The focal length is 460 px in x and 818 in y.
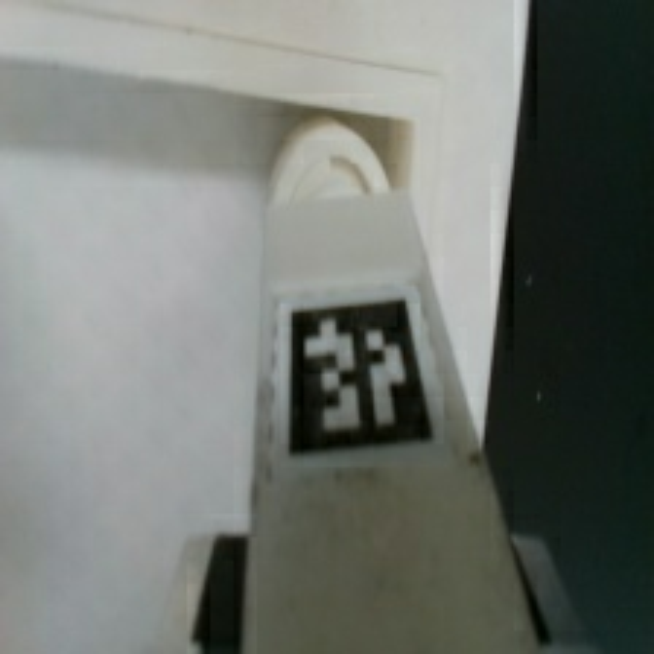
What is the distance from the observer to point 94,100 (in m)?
0.13

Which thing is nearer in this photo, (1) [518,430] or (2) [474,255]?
(2) [474,255]

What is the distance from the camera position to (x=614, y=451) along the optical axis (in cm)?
17.5

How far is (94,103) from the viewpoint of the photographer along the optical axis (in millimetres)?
129

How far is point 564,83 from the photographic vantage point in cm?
14.8

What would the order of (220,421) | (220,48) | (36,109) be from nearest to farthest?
(220,48) → (36,109) → (220,421)

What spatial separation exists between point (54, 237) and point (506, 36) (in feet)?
0.42

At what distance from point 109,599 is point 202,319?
0.211 ft

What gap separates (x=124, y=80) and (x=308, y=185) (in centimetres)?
5.6

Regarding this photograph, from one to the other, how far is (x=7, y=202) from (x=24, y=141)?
0.01m

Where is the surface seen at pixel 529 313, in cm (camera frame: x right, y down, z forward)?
(6.9, -0.2, 16.0)

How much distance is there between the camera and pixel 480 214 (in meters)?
0.12

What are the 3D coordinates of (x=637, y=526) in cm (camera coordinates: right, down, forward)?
(12.1, 4.6, 18.2)

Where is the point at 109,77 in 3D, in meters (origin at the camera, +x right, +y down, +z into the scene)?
(-0.061, -0.038, 0.128)

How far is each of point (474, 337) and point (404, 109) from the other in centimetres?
4.0

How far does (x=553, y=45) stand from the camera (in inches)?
5.71

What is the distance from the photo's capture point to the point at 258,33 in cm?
10.5

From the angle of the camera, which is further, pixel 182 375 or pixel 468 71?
pixel 182 375

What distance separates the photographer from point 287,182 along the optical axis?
0.12 meters

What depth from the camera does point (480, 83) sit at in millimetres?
114

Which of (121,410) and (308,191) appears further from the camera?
(121,410)

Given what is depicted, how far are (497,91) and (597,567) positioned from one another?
0.13 metres

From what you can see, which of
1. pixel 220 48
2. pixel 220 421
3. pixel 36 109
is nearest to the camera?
pixel 220 48
